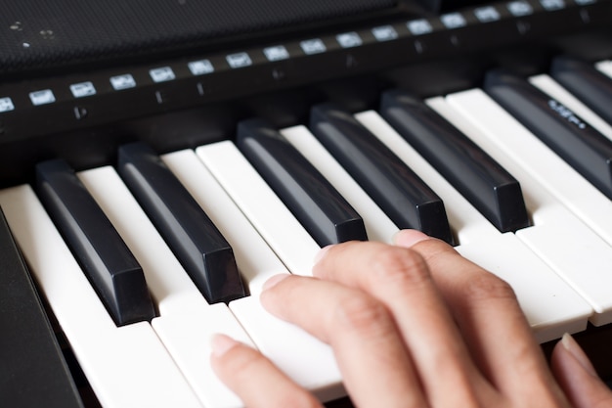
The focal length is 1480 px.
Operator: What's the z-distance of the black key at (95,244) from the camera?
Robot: I'd estimate 473 mm.
